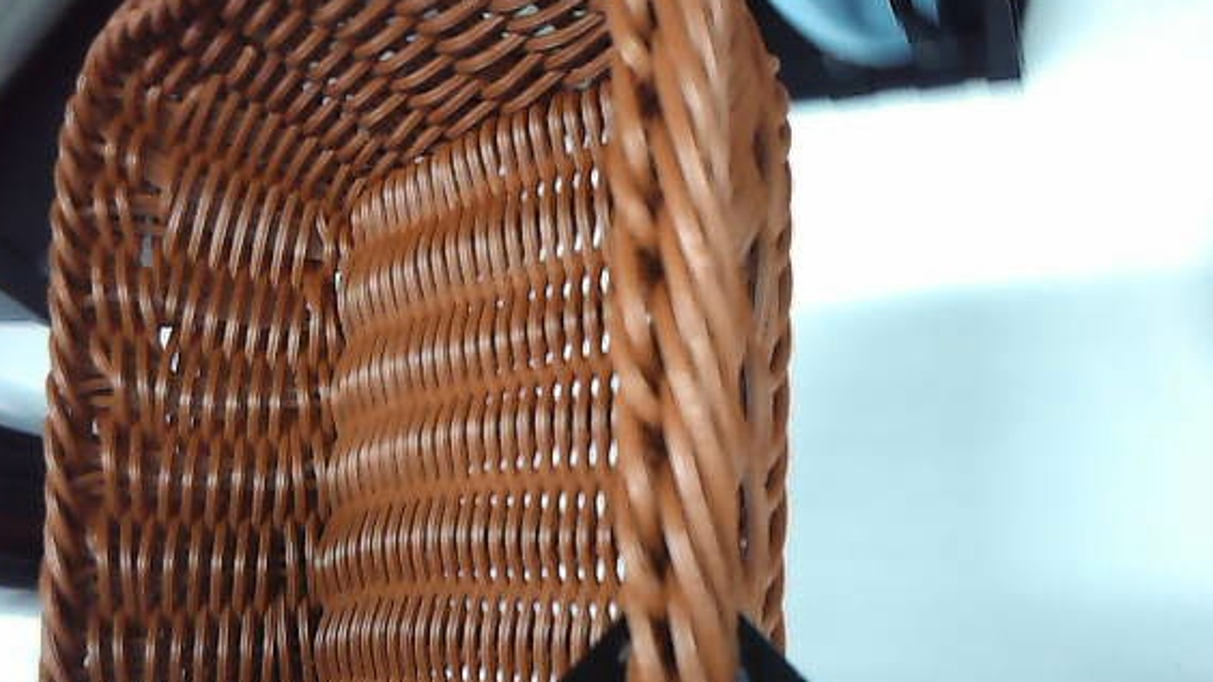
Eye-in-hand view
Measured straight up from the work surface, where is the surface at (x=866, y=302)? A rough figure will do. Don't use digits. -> Zero millimetres
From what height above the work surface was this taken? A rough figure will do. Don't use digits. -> Three hundred forty-nine millimetres
